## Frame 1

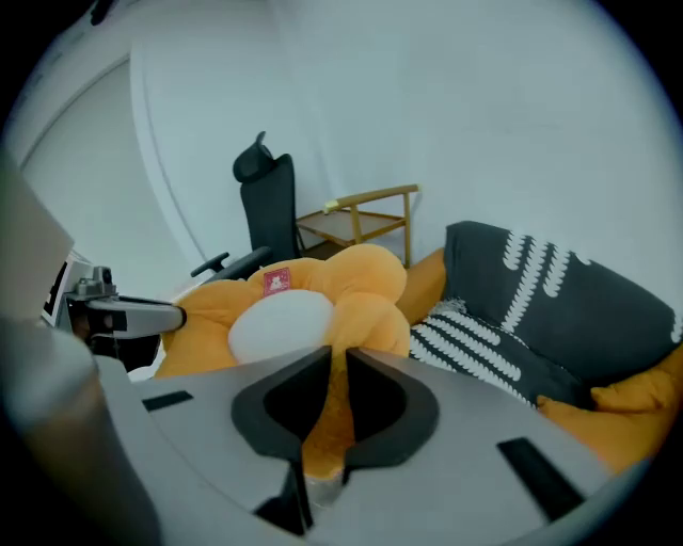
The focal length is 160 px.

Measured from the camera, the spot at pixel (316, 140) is 0.83 metres away.
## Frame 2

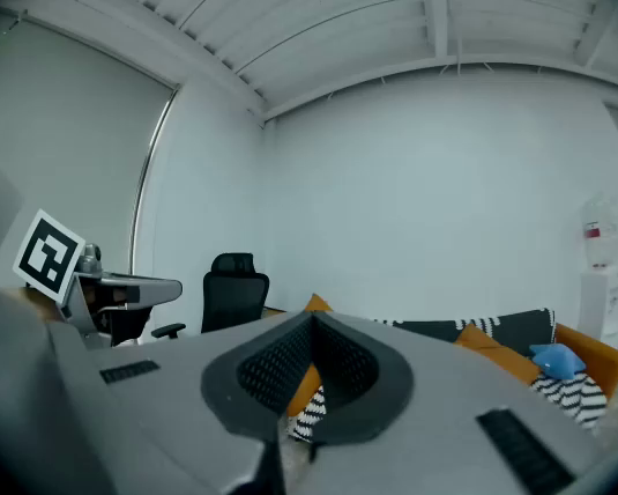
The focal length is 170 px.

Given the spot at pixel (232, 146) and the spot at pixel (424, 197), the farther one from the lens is the spot at pixel (232, 146).
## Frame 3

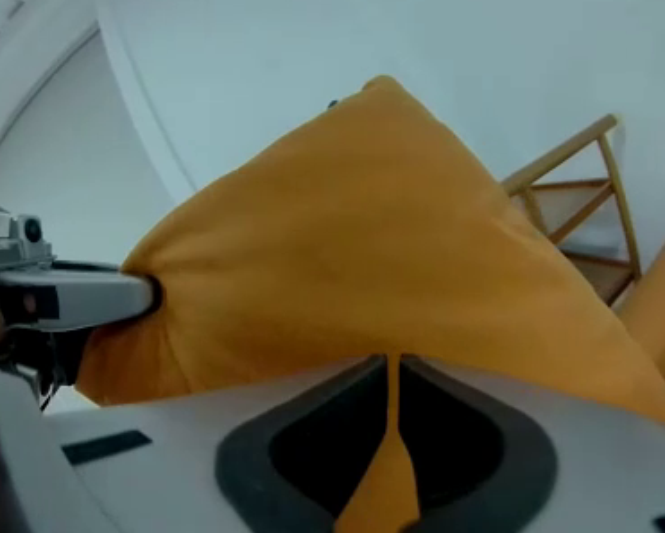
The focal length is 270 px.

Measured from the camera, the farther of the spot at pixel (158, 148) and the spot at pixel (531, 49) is the spot at pixel (158, 148).
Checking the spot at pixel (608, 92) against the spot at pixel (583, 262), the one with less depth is the spot at pixel (608, 92).
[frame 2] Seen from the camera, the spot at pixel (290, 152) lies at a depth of 1.62 metres.
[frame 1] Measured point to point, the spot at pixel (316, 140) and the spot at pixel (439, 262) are 0.98 metres apart.
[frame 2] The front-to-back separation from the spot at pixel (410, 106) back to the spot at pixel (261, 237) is 0.65 metres.
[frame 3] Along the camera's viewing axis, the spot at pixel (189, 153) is 0.98 metres out.
